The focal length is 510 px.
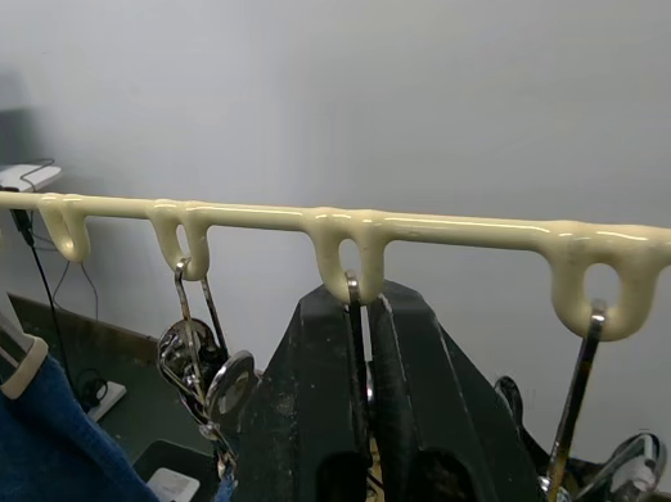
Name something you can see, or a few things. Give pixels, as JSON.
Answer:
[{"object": "hanger bar", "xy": [246, 213]}, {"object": "empty clip", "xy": [206, 374]}]

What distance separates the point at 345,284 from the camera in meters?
0.09

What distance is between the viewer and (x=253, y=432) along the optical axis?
6.4cm

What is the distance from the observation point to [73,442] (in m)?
0.16

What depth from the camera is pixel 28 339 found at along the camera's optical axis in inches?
6.01

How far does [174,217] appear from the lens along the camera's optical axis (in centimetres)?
9.9

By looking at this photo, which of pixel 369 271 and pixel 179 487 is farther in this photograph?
pixel 179 487

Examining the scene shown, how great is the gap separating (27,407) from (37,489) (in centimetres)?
3.0

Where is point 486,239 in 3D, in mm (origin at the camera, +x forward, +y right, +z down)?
(87, 26, -2)

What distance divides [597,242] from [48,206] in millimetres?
119

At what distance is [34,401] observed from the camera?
0.15 metres

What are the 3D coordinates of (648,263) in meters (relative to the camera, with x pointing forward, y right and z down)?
(0.080, 0.049, 0.002)

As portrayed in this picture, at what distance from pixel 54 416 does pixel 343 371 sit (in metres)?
0.13

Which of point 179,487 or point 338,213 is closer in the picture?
point 338,213

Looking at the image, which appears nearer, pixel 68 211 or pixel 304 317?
pixel 304 317

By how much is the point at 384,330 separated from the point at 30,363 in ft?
0.41

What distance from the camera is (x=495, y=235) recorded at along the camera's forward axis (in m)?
0.09

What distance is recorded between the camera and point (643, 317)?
0.09 meters
